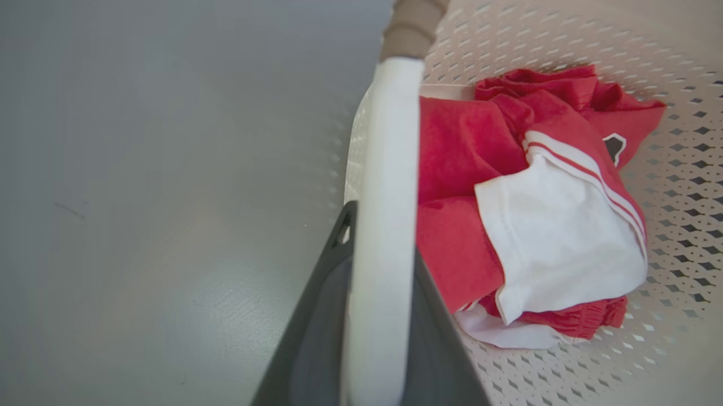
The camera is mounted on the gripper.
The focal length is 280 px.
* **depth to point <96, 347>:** 17.2 cm
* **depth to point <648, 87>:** 16.8 cm
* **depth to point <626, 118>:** 16.5 cm
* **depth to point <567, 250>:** 15.4 cm
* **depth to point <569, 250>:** 15.4 cm
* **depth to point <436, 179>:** 15.2 cm
